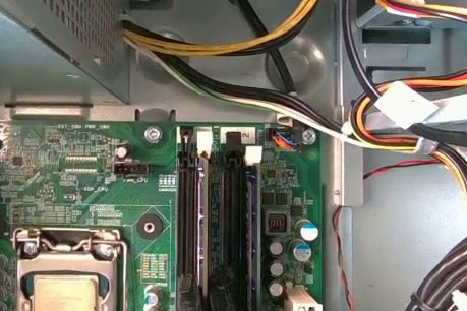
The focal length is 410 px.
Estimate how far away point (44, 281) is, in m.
0.183
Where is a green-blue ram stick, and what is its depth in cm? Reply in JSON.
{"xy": [252, 234], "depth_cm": 16.8}
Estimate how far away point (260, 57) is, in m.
0.200
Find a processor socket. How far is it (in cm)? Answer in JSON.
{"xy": [62, 304], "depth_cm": 18.3}
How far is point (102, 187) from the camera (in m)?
0.190
